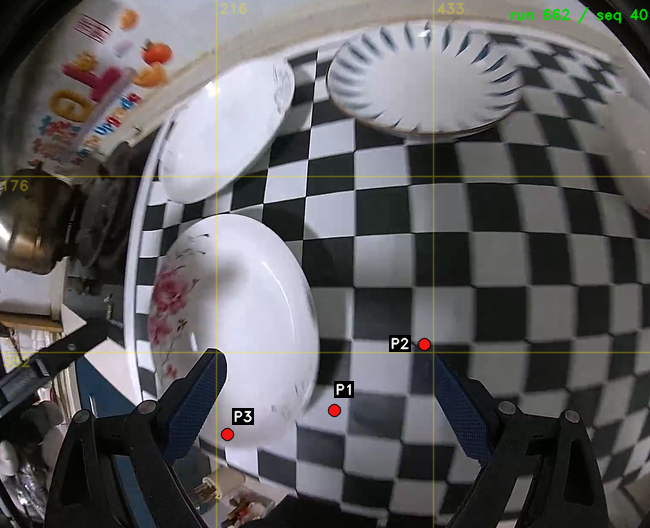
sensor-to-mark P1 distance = 177 mm
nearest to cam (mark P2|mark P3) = Mark P2
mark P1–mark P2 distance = 84 mm
